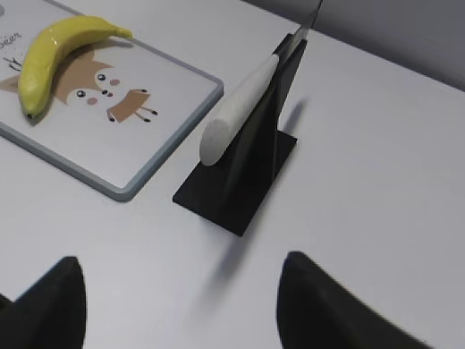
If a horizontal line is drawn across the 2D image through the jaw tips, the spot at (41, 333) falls below it.
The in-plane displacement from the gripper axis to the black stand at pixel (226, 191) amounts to 43 millimetres right and 88 millimetres down.
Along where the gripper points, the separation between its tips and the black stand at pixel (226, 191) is 267 millimetres.
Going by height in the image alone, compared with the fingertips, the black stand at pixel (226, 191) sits higher.
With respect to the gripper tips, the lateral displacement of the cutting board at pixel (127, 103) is 58 millimetres left.
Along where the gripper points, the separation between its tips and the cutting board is 399 millimetres.
